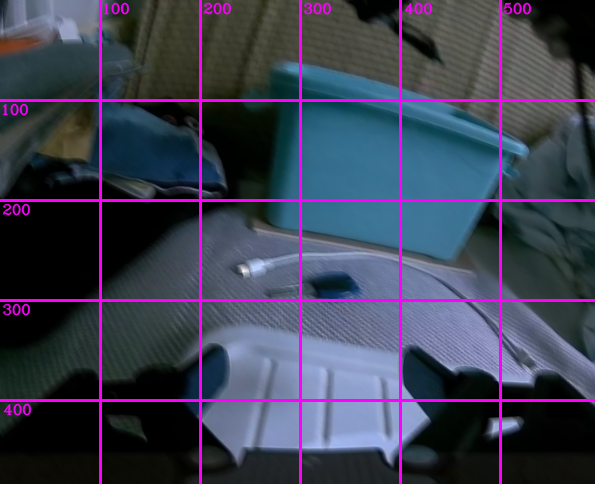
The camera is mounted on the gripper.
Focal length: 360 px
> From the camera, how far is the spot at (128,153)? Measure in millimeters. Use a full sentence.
The spot at (128,153) is at a depth of 317 mm.
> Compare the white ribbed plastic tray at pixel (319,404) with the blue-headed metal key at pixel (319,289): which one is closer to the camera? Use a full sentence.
Of the white ribbed plastic tray at pixel (319,404) and the blue-headed metal key at pixel (319,289), the one in front from the camera's view is the white ribbed plastic tray.
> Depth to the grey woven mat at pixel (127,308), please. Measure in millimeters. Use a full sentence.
The grey woven mat at pixel (127,308) appears at a camera distance of 237 mm.
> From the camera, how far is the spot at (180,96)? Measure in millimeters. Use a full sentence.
The spot at (180,96) sits 493 mm from the camera.
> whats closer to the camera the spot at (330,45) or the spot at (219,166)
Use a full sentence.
Of the spot at (330,45) and the spot at (219,166), the camera is closer to the spot at (219,166).
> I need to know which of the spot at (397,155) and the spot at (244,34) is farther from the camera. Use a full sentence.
Of the spot at (397,155) and the spot at (244,34), the camera is farther from the spot at (244,34).
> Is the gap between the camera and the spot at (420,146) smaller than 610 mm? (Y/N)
Y
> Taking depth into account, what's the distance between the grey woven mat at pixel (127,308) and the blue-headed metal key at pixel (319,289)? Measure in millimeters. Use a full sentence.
A straight line from the grey woven mat at pixel (127,308) to the blue-headed metal key at pixel (319,289) would be 149 mm long.
